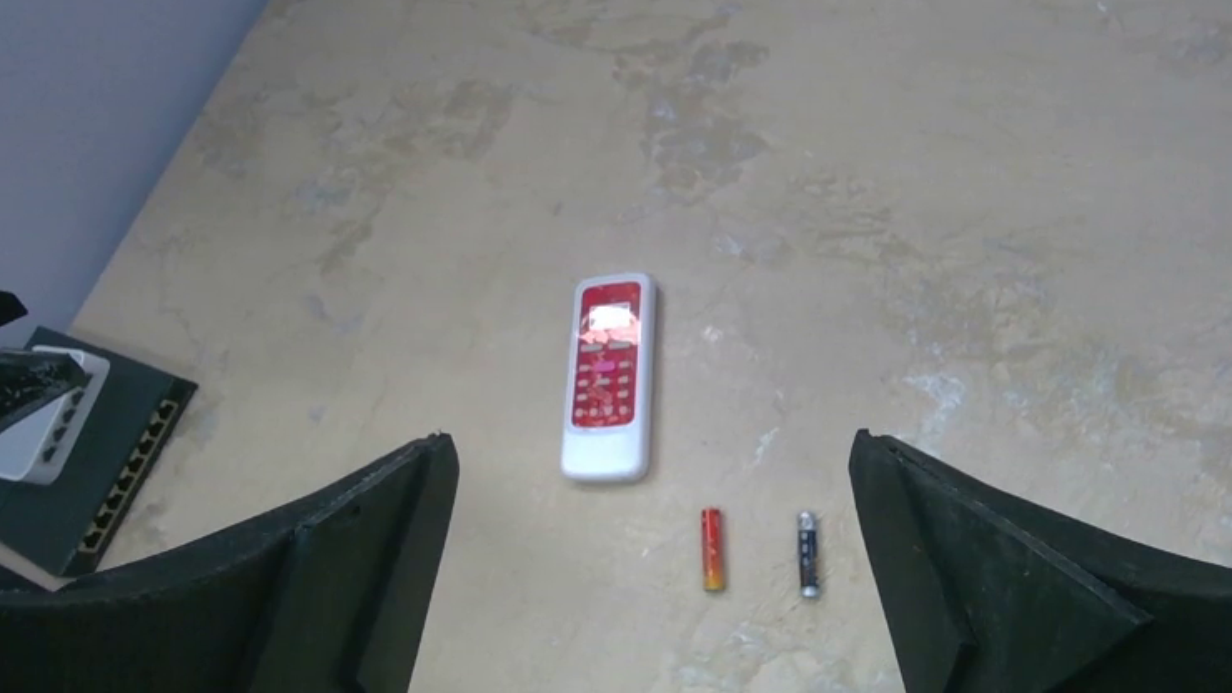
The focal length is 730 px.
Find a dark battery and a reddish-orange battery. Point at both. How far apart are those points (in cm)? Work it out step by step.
Dark battery: pixel (808, 552), depth ≈ 37.7 cm
Reddish-orange battery: pixel (713, 548), depth ≈ 39.3 cm
Gap across the image ≈ 4.9 cm
Depth gap = 39.3 - 37.7 = 1.6 cm
Straight-line distance = √(gap across the image² + depth gap²) = √(4.9² + 1.6²) = 5.2 cm
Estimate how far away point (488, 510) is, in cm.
45.5
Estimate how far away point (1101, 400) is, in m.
0.37
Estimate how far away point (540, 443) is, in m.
0.46
